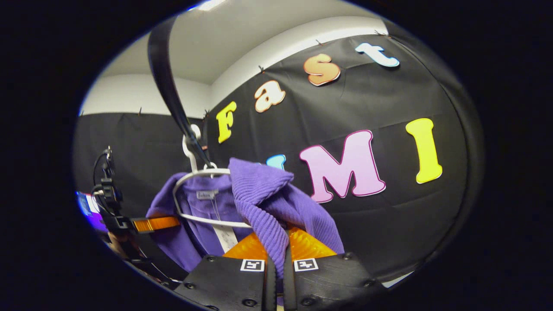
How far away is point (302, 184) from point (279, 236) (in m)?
0.517

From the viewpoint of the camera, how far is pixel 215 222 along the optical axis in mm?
178

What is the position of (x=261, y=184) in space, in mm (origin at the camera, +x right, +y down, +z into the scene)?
(-16, 29, 136)

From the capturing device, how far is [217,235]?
7.11 inches

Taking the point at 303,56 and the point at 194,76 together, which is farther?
the point at 194,76

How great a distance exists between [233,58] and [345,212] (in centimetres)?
227.9

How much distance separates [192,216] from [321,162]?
498 mm

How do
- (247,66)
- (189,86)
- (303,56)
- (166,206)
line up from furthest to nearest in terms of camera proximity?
(189,86)
(247,66)
(303,56)
(166,206)

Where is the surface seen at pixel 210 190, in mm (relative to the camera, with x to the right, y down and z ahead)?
(-104, 56, 193)

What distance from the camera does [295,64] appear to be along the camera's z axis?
644 mm

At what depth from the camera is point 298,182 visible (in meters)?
0.609

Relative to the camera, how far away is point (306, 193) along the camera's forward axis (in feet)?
1.911

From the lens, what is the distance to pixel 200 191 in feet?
0.660

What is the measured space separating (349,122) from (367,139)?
4.37 inches

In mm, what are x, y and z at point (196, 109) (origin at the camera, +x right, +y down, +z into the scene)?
(-1139, -792, 1606)

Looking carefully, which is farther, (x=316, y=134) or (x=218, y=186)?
(x=316, y=134)

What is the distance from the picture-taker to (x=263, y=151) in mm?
737

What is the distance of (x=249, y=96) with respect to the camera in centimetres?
83.8

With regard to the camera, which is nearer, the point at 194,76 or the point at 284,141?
the point at 284,141

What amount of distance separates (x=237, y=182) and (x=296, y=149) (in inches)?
19.95

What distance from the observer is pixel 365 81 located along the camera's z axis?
0.429 meters

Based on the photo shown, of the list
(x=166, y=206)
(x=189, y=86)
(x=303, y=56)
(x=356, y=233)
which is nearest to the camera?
(x=166, y=206)

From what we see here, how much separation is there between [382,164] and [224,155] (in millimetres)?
940
